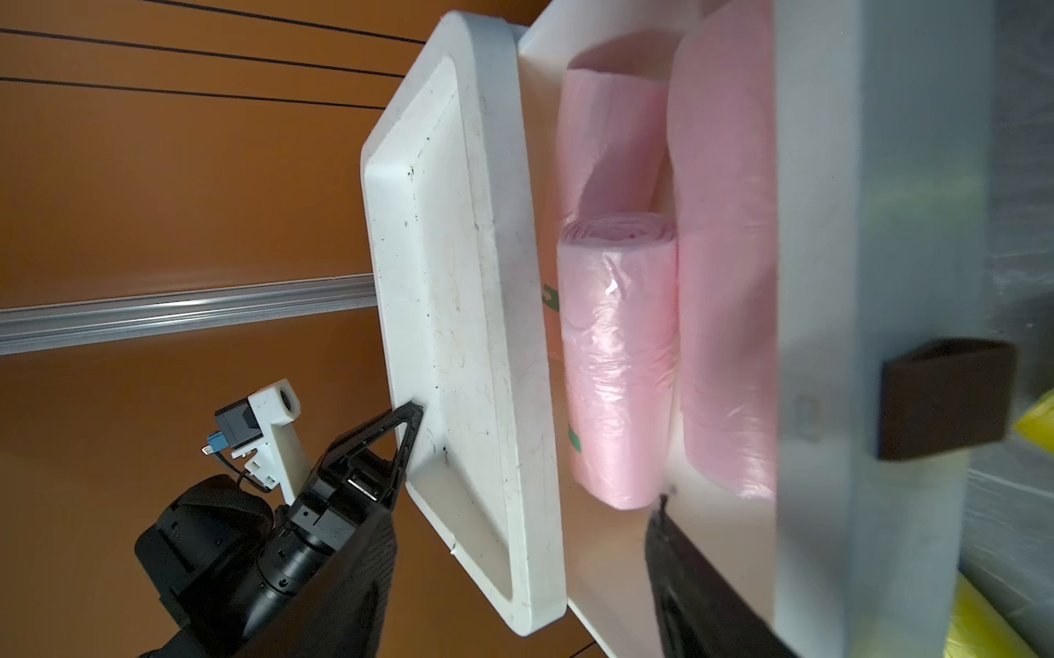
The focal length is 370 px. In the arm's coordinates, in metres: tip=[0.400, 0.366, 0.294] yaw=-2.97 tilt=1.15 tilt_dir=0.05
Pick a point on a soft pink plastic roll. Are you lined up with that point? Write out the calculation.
Soft pink plastic roll: pixel (616, 252)
Where the gripper would land if lowered straight down: (720, 452)
Offset right in the picture ≈ -0.040 m
Offset up in the picture ≈ 0.057 m
Picture right, in the arm's axes = (cos(yaw), sin(yaw)) = (cos(-2.97), sin(-2.97)) = (-0.985, -0.171)
Picture up, in the arm's axes = (-sin(yaw), cos(yaw)) = (0.171, -0.985)
Move = offset right × picture right + offset up × picture up = -0.040 × (-0.985, -0.171) + 0.057 × (0.171, -0.985) = (0.049, -0.049) m
Goal = tip + move = (0.400, 0.366) + (0.049, -0.049) = (0.449, 0.317) m
Distance to move = √(0.049² + (-0.049)²) = 0.069 m
Lined up (within 0.02 m)? 0.069 ≥ 0.02, so no
